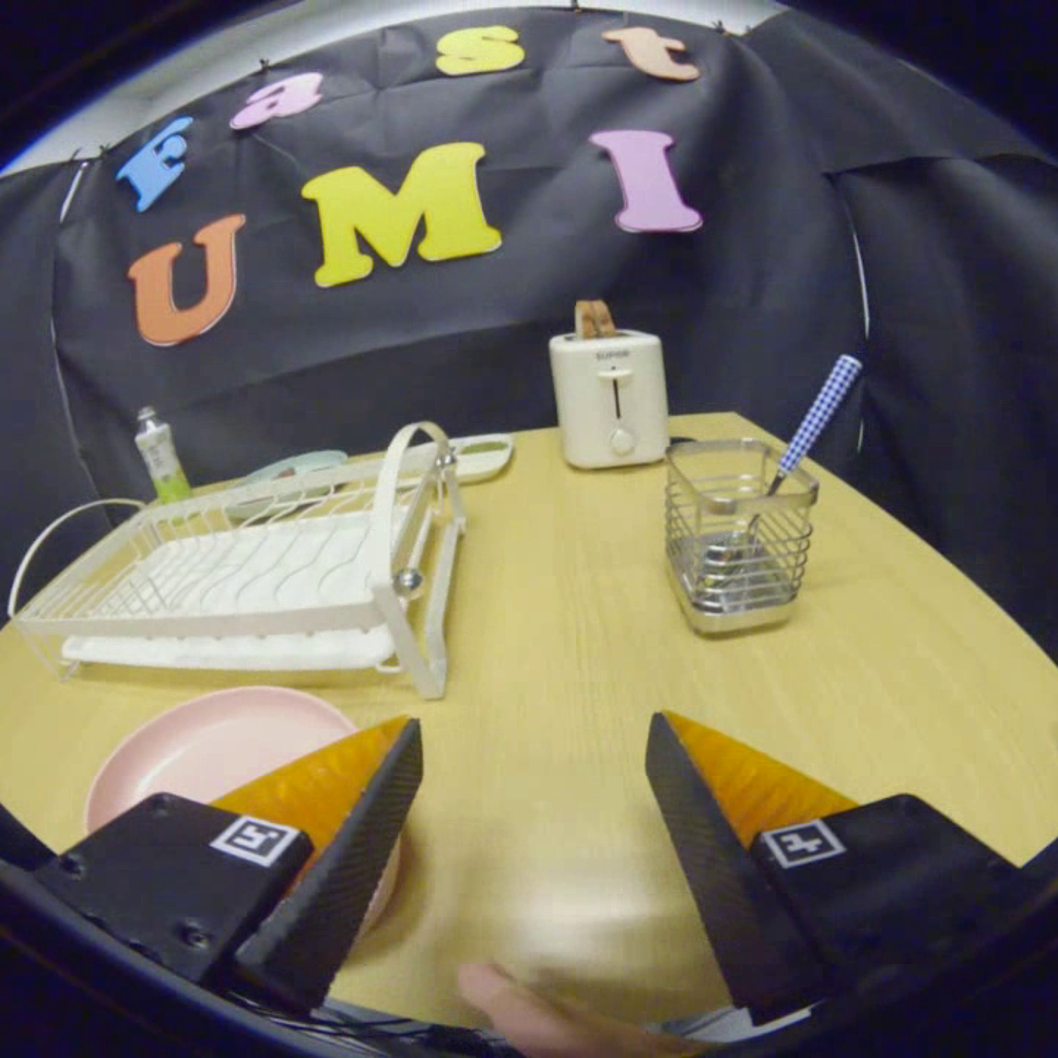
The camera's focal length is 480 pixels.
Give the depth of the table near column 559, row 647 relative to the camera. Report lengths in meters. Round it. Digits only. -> 0.28
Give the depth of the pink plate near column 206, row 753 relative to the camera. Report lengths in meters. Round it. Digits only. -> 0.20
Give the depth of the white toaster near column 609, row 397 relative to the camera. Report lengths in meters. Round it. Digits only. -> 0.48
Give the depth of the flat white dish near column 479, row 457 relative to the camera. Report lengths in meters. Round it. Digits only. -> 0.60
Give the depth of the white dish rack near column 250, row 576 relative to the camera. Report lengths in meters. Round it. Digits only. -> 0.38
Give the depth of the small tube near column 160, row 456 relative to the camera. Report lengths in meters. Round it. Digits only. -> 0.51
